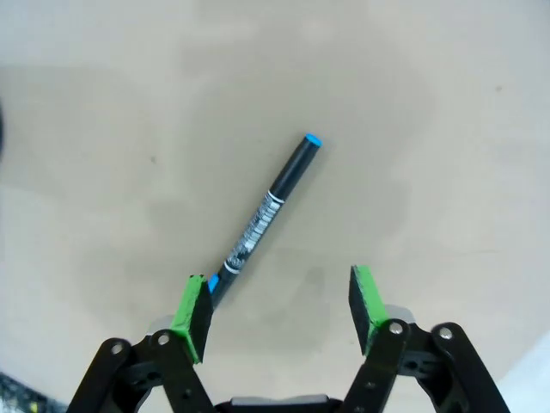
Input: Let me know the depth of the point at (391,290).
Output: The estimated depth of the point at (391,290) from the camera is 21 cm.
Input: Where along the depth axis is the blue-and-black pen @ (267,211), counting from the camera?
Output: The blue-and-black pen @ (267,211) has a depth from the camera of 16 cm.
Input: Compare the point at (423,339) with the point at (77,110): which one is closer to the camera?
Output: Checking the point at (423,339) against the point at (77,110), the one with less depth is the point at (423,339).
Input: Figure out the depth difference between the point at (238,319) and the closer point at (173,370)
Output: The depth gap between the point at (173,370) and the farther point at (238,319) is 13 cm.
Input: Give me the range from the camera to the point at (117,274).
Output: The point at (117,274) has a depth from the camera of 19 cm.
